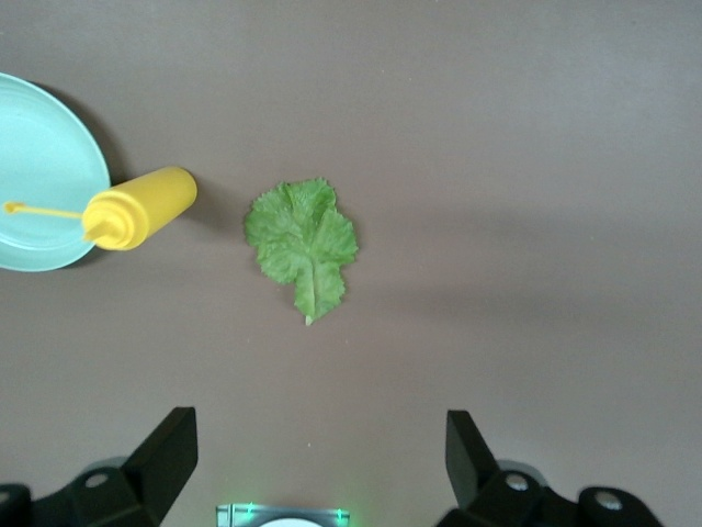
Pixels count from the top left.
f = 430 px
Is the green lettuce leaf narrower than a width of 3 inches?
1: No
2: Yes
1: No
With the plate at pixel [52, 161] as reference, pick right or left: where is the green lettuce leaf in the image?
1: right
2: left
1: right
